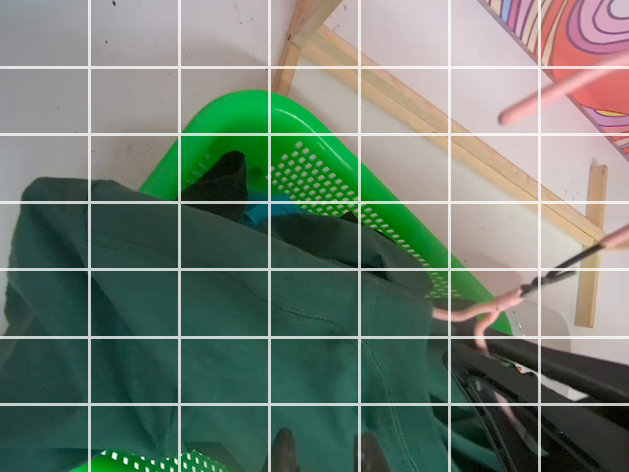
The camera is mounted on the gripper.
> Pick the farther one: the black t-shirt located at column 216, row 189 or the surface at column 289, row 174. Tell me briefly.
Probably the surface at column 289, row 174.
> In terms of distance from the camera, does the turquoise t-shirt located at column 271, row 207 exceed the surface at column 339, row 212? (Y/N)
N
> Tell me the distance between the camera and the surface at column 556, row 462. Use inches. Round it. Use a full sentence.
The camera is 6 inches from the surface at column 556, row 462.
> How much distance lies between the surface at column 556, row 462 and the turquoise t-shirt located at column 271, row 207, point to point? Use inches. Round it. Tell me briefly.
roughly 9 inches
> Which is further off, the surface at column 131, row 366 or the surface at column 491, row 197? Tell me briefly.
The more distant is the surface at column 491, row 197.
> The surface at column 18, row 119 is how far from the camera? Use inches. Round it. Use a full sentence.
The camera is 11 inches from the surface at column 18, row 119.
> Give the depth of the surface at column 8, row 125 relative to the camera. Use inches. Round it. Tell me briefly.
Close to 11 inches.
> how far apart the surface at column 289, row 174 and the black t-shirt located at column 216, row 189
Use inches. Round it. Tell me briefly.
Best guess: 3 inches.
